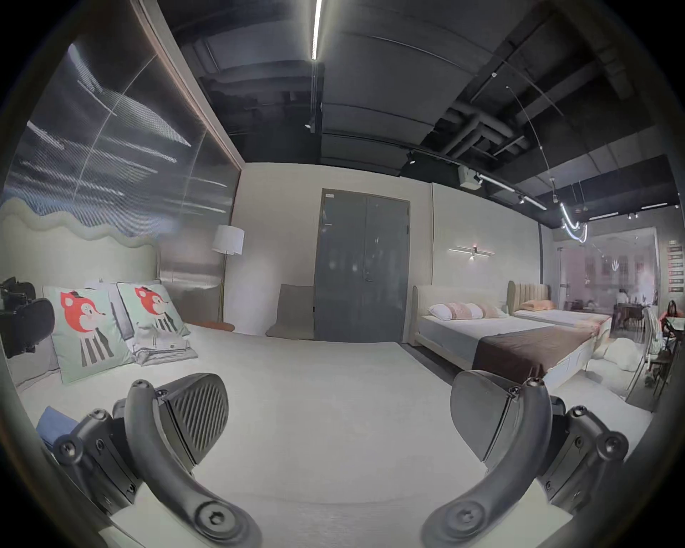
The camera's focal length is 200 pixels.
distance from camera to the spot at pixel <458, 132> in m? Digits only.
2.41

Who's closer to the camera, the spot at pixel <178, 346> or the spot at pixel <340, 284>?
spot at pixel <178, 346>

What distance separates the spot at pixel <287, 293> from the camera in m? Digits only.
2.15

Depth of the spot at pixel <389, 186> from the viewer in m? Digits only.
3.10

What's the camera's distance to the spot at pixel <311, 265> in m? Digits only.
2.93

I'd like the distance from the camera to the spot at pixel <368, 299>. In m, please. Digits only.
3.03

